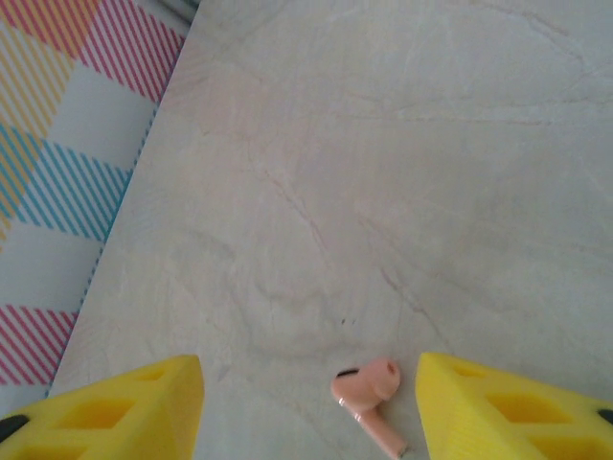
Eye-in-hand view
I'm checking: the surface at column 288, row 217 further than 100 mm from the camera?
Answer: yes
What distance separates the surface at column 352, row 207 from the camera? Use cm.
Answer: 16 cm from the camera.
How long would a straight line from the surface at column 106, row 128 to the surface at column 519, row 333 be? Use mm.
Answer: Approximately 442 mm.
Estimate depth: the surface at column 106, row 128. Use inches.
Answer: 16 in, roughly.
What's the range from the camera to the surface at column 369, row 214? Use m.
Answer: Maybe 0.15 m.
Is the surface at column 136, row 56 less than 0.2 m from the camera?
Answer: no
